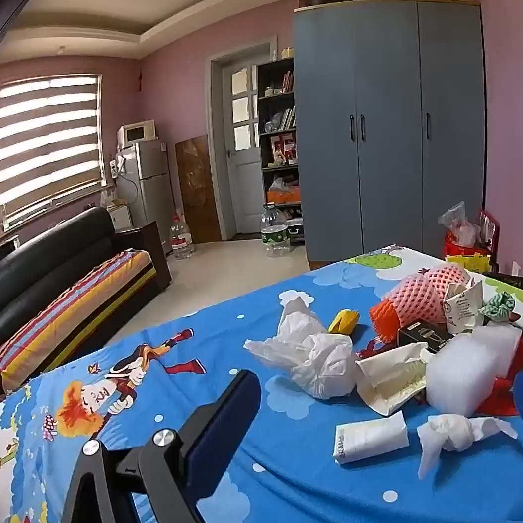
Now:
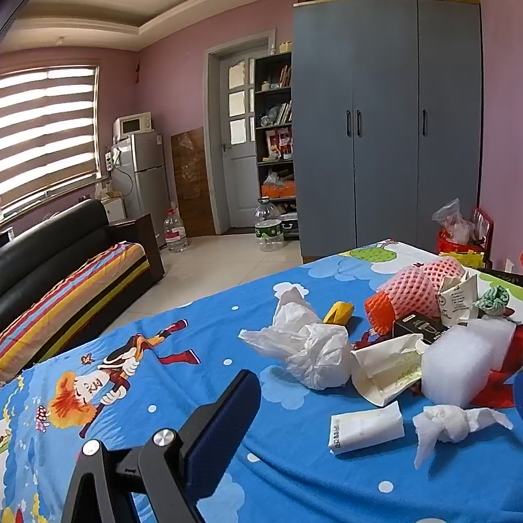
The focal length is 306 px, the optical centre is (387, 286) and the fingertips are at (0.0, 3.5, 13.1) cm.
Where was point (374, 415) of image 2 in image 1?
[379, 425]
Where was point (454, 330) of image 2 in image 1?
[459, 338]
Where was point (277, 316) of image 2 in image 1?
[282, 326]
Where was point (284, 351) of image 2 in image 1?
[289, 362]
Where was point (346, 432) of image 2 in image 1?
[351, 442]
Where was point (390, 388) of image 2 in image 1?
[394, 397]
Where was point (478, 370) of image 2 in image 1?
[482, 379]
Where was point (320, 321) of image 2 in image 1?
[324, 330]
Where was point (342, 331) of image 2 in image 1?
[347, 341]
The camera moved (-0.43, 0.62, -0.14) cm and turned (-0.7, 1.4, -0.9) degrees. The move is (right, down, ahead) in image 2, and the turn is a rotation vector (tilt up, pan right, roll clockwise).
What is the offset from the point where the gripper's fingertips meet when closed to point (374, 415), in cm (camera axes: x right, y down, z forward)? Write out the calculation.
Same point in image 1: (379, 425)
Lens distortion: too large to triangulate
Estimated depth ~ 26.3 cm
Right of the camera ~ -1.2 cm
Down from the camera ~ 11.9 cm
From the fingertips = (right, down, depth) - fingertips = (-1.2, 11.9, 26.3) - (0.0, 3.5, 13.1) = (-1.2, 8.4, 13.2) cm
Between the fingers? no
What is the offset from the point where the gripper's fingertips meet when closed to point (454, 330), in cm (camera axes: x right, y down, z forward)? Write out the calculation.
Same point in image 1: (459, 338)
Lens distortion: small
Corrected for the turn = (459, 338) rotated by (0.7, -1.4, 0.9) degrees = (450, 335)
Disparity in y = 335 - 330 = 5 px, too small to triangulate
Estimated depth ~ 31.0 cm
Right of the camera = (x - centre x) * depth / focal length = (454 - 387) * 31.0 / 306 = 6.8 cm
Down from the camera = (y - centre y) * depth / focal length = (330 - 286) * 31.0 / 306 = 4.5 cm
From the fingertips = (right, down, depth) - fingertips = (6.8, 4.5, 31.0) - (0.0, 3.5, 13.1) = (6.8, 1.0, 17.9) cm
Between the fingers? no
